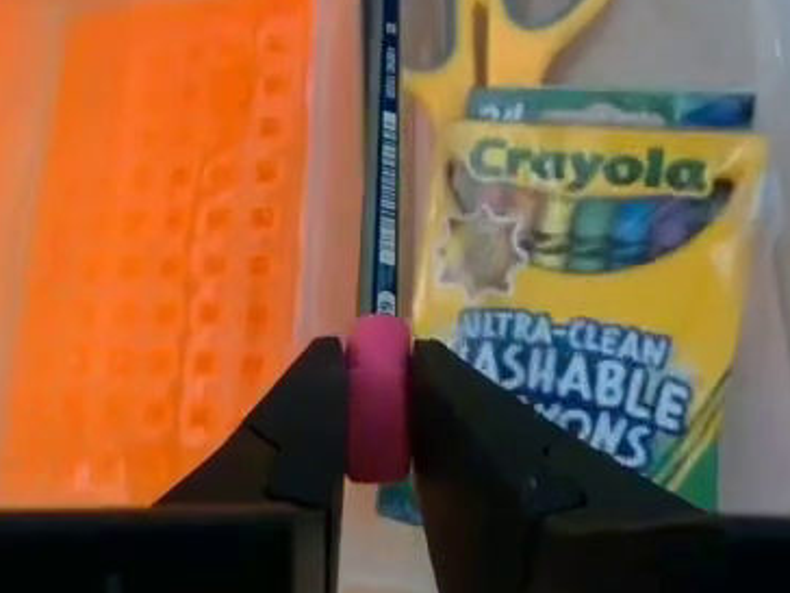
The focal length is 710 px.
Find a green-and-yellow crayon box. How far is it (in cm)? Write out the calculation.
Pixel: (584, 237)
Endpoints: (418, 274), (738, 322)
Apparent span = sqrt((738 - 418)^2 + (322 - 274)^2) = 324 px
Physical span: about 6.8 cm
Distance from the camera = focal length * physical span / apparent span = 710 * 6.8 / 324 = 14.9 cm
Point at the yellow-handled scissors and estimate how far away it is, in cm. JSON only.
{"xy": [528, 42], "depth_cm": 20.5}
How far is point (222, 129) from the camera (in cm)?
26.3
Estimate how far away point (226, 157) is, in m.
0.259
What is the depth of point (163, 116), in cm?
27.7
